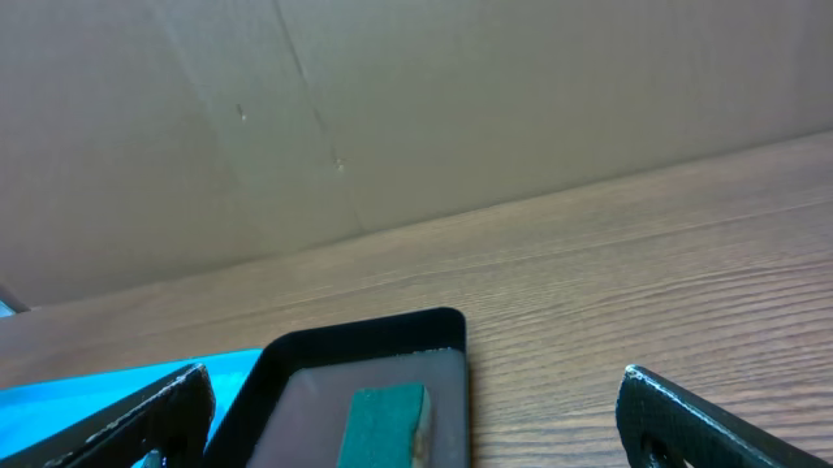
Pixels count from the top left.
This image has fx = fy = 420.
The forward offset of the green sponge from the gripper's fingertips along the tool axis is 5 inches.
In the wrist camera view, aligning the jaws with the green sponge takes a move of 1 inch to the left and 7 inches down.
